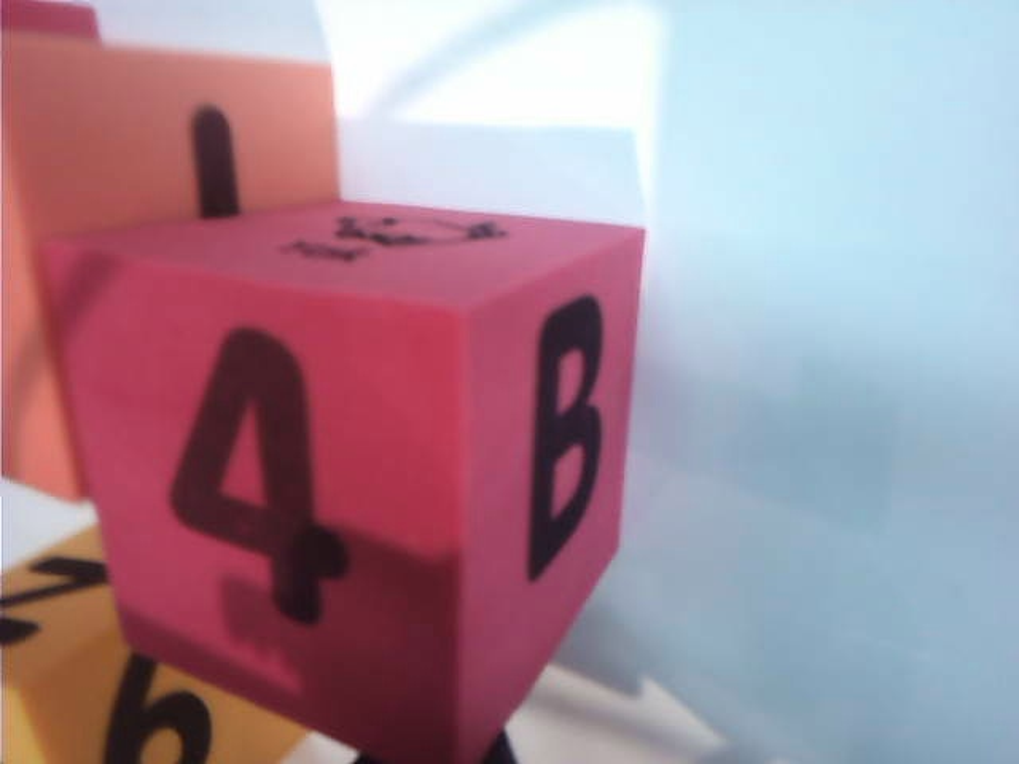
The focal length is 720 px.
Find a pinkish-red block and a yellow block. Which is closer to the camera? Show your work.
Pinkish-red block: pixel (352, 413), depth ~ 6.3 cm
Yellow block: pixel (86, 701), depth ~ 11.9 cm
Compare the depths: 6.3 < 11.9
Answer: pinkish-red block
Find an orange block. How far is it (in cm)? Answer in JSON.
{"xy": [121, 136], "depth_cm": 8.0}
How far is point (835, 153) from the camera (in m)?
0.085
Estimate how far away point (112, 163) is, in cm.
7.9
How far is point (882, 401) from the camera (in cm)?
9.1
